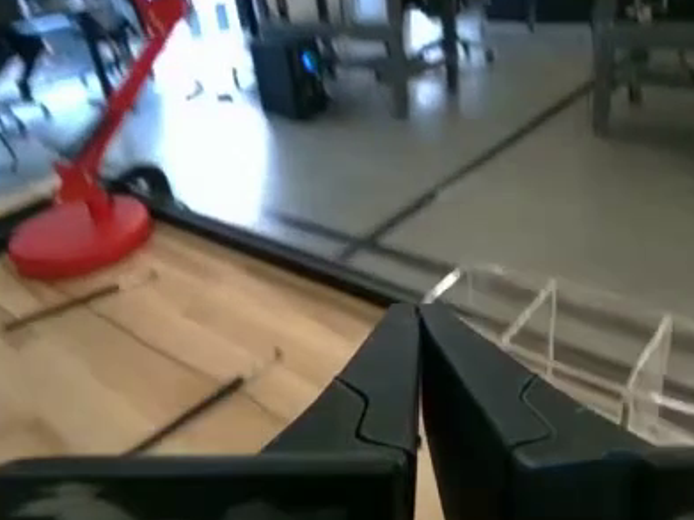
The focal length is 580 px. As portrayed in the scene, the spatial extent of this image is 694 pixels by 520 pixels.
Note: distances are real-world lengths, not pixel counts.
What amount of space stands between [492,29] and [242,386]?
485.0 centimetres

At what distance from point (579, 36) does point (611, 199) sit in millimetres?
2556

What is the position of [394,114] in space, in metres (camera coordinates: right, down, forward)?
(0.298, -0.898, 3.517)

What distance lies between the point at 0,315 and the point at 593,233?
1978mm

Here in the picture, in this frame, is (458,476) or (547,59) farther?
(547,59)

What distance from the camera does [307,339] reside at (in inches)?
18.19

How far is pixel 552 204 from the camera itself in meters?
2.311

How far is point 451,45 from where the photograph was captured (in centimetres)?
371.5

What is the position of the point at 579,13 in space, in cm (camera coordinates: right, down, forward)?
(177.1, -187.7, 422.6)

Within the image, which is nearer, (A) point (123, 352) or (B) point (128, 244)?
(A) point (123, 352)

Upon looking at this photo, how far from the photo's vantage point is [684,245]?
1.949 metres

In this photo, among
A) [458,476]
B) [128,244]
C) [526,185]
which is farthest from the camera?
[526,185]

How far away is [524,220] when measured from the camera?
2.230 m

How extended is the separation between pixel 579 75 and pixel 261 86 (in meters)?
2.096

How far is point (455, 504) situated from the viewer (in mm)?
83

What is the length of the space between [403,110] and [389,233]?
148.6 cm

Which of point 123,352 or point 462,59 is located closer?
point 123,352

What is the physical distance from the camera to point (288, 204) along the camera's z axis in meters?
2.630

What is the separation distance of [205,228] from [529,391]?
589 millimetres

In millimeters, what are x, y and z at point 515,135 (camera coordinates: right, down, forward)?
(892, -657, 2990)

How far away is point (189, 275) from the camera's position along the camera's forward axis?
0.569 meters

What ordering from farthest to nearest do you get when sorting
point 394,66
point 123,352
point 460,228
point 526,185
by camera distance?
point 394,66 > point 526,185 > point 460,228 > point 123,352

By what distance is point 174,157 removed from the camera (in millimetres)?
3365
